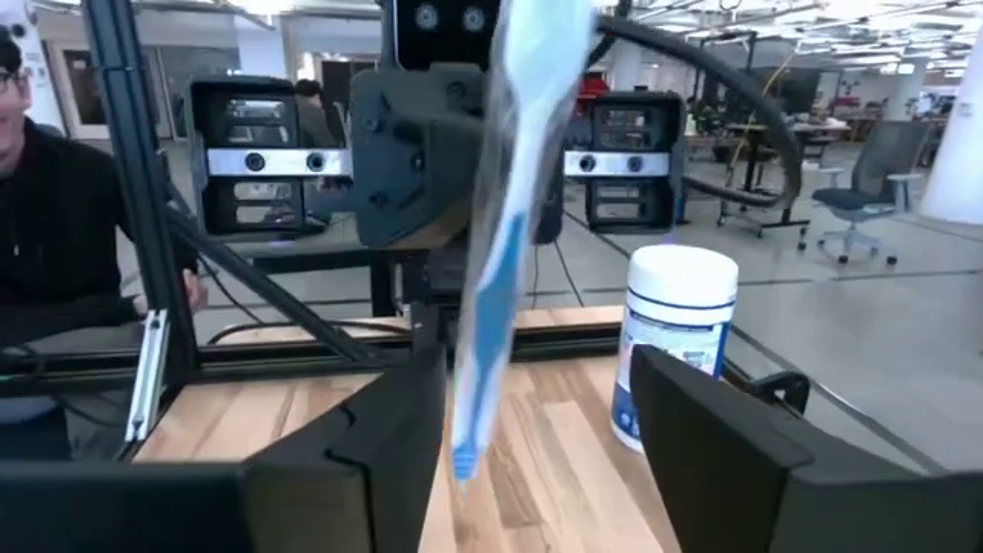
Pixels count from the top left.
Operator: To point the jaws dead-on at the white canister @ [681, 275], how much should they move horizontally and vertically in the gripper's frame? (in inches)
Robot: Go 6.7 inches right and 4.3 inches down.
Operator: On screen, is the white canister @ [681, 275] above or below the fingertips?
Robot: In the picture, the white canister @ [681, 275] is above the fingertips.
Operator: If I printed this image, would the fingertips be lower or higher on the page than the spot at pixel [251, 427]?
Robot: The fingertips are higher in the image.
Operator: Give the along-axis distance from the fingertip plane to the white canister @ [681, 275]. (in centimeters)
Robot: About 35.5 centimeters.
